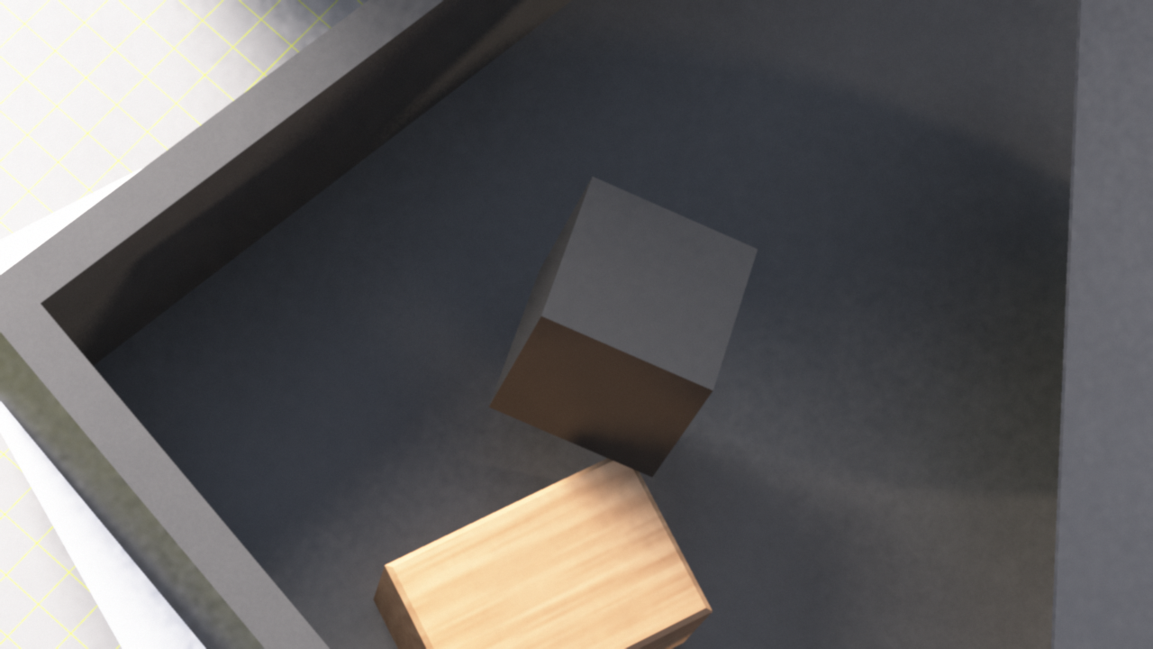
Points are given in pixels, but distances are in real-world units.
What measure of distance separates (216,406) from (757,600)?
5.10 inches

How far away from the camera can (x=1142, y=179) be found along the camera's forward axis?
0.595 m

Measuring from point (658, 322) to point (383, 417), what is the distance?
91mm

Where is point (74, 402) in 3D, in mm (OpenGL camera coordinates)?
(-100, -15, -581)

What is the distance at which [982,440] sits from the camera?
68.0 cm

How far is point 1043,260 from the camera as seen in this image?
0.695 meters

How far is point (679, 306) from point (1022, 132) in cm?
13.9

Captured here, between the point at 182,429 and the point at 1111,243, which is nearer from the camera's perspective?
the point at 1111,243

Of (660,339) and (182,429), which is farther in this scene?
(182,429)

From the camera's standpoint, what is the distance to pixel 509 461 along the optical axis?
2.178 feet

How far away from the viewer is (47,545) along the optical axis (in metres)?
0.648

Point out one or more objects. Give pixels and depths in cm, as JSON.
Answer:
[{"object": "block", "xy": [550, 575], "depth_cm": 61.6}]

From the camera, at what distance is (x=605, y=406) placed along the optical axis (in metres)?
0.609

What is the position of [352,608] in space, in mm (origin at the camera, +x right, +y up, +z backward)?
(-50, -63, -650)

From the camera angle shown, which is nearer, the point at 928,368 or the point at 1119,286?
the point at 1119,286

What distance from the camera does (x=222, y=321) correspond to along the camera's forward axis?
66.4cm

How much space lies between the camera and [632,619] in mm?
616

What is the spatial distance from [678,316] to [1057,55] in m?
0.158
